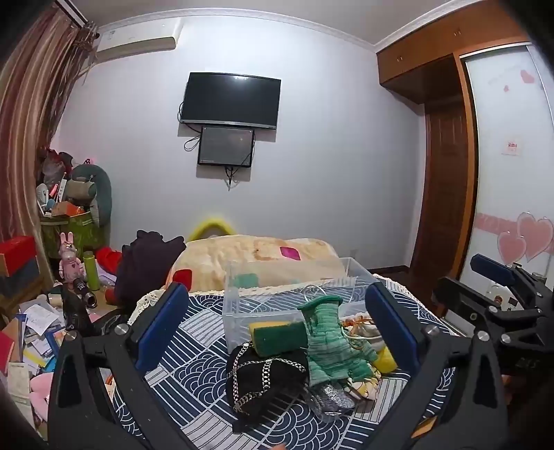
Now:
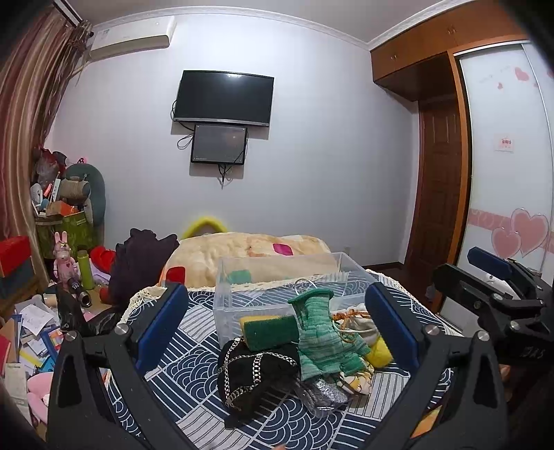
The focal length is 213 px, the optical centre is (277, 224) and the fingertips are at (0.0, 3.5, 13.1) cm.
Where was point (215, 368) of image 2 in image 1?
[223, 372]
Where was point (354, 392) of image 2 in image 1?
[361, 397]
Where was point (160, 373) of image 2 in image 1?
[167, 377]
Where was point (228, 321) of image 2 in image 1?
[236, 325]
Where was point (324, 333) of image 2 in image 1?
[333, 339]
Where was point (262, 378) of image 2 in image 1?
[272, 384]
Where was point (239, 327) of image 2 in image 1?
[247, 332]
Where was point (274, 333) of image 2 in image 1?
[283, 339]
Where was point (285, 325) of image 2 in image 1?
[294, 331]
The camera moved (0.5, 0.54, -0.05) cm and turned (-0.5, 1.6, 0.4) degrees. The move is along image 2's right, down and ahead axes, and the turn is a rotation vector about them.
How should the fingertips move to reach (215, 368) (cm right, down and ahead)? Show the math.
In image 1: (223, 372)
Lens distortion: too large to triangulate
Depth by eye ≈ 21.9 cm
Right of the camera ≈ -8.0 cm
Down from the camera ≈ 18.5 cm
Offset = (right, down, depth) - fingertips = (-8.0, 18.5, 21.9) - (0.0, 3.5, 13.1) = (-8.0, 15.0, 8.8) cm
Between the fingers? no
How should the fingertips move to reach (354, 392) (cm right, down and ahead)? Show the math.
In image 1: (361, 397)
Lens distortion: too large to triangulate
Depth by eye ≈ 15.9 cm
Right of the camera ≈ 8.0 cm
Down from the camera ≈ 17.5 cm
Offset = (right, down, depth) - fingertips = (8.0, 17.5, 15.9) - (0.0, 3.5, 13.1) = (8.0, 14.0, 2.8) cm
Between the fingers? no
